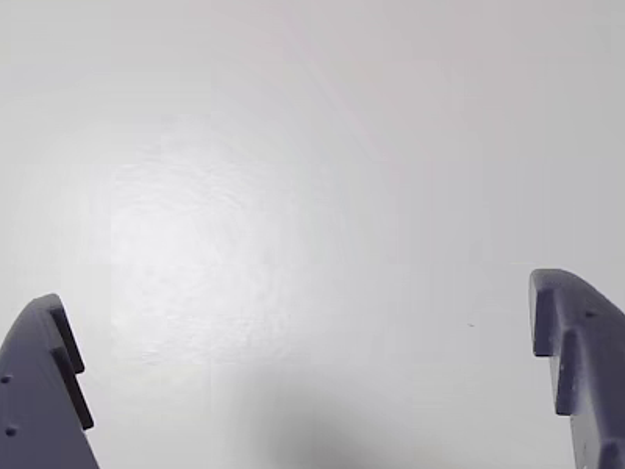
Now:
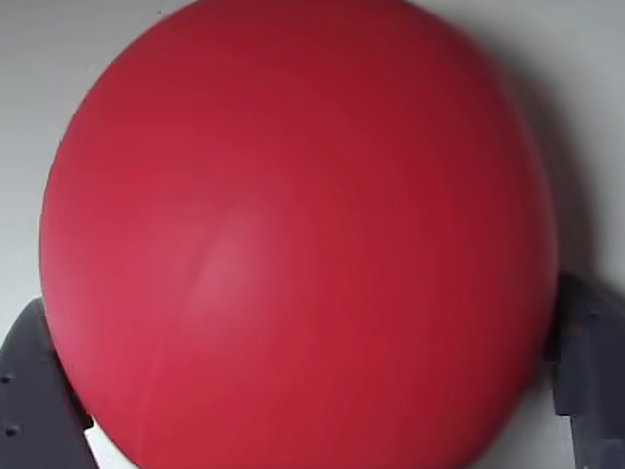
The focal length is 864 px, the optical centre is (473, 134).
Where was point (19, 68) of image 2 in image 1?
out of view
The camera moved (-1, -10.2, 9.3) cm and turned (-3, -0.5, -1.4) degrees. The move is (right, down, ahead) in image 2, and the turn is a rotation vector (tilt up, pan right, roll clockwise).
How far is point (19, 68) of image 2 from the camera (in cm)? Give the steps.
In image 1: out of view, so can't triangulate
Depth ≈ 14.8 cm
